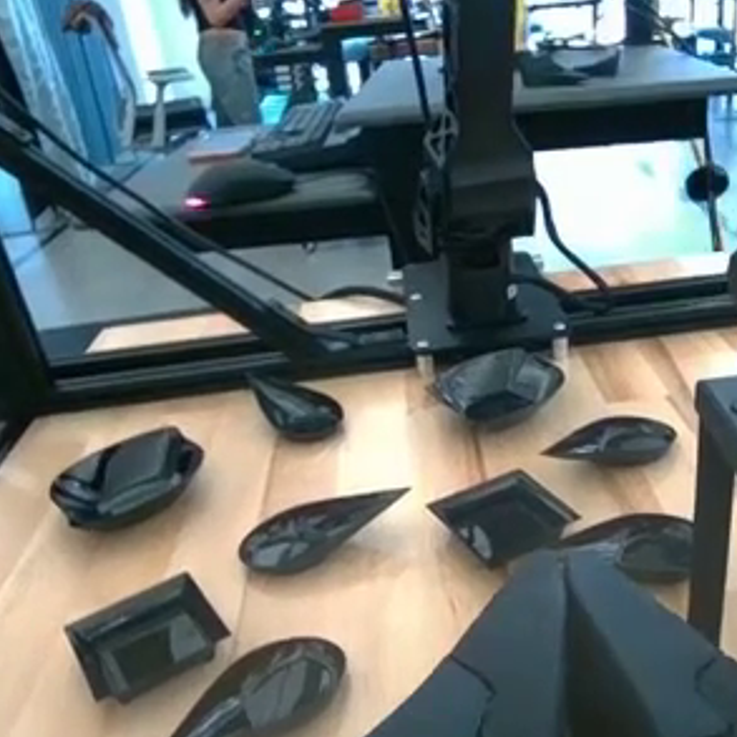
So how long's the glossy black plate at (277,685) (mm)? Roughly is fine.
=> 68 mm.
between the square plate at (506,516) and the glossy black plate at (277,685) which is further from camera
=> The square plate.
